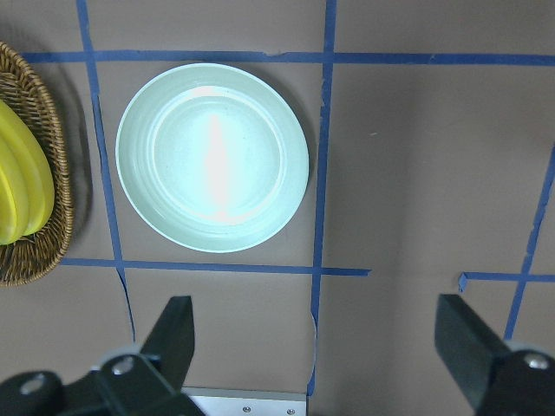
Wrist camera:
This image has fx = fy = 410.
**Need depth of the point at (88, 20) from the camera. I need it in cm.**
about 39.3 cm

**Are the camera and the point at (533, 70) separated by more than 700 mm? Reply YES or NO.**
NO

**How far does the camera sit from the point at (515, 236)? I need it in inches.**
about 17.7 in

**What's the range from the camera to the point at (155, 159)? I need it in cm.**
about 42.9 cm

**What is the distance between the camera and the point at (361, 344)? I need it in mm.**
about 513 mm

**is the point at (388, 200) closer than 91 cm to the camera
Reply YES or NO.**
YES

